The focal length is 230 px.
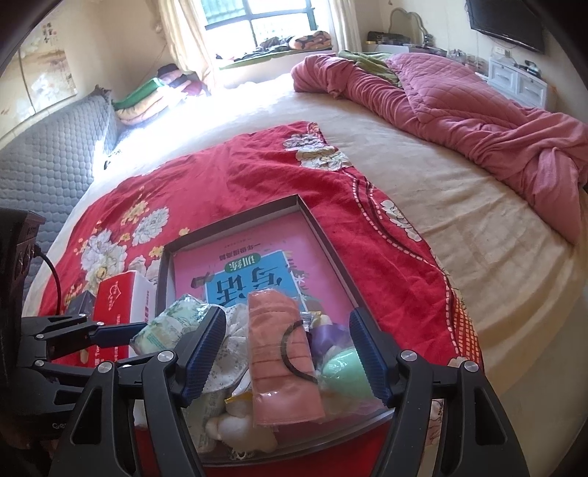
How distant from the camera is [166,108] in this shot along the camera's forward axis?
134.0cm

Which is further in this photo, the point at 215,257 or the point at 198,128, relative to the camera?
the point at 198,128

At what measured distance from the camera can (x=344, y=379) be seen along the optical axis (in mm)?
128

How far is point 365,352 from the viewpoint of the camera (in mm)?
92

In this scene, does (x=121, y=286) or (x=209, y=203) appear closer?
(x=121, y=286)

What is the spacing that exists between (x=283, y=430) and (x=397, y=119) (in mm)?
672

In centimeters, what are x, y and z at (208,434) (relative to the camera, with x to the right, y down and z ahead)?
(-6.6, 14.9, 13.1)

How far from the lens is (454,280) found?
21.8cm

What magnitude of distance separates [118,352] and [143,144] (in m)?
1.199

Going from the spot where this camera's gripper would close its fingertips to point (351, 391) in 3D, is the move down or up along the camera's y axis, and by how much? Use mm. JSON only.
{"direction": "down", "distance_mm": 57}

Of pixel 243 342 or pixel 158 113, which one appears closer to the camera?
pixel 243 342

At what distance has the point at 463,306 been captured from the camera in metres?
0.189

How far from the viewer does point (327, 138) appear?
500 mm

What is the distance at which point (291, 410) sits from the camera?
11.0cm

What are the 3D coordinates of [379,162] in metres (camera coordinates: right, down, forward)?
(0.176, -0.176, 0.398)

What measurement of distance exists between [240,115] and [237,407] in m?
0.933

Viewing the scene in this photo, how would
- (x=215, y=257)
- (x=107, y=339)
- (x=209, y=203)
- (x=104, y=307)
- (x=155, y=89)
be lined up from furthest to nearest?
(x=155, y=89) > (x=209, y=203) > (x=215, y=257) > (x=104, y=307) > (x=107, y=339)

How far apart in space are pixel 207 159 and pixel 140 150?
0.654 m

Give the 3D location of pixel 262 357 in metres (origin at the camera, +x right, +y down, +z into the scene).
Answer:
(-0.017, 0.066, 0.130)

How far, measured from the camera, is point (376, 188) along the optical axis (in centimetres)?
33.4

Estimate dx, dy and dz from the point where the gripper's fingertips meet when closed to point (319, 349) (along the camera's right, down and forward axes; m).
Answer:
(0.025, 0.046, 0.050)

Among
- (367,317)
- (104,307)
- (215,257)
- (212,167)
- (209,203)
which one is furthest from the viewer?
(212,167)

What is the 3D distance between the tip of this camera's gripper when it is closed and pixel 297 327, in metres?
0.020

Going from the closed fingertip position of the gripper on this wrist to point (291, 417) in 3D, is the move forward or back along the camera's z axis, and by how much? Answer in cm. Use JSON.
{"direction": "back", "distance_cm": 2.3}

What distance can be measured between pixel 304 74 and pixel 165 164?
692 mm

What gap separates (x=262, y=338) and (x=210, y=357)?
0.047 meters

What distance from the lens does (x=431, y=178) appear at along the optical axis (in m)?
0.339
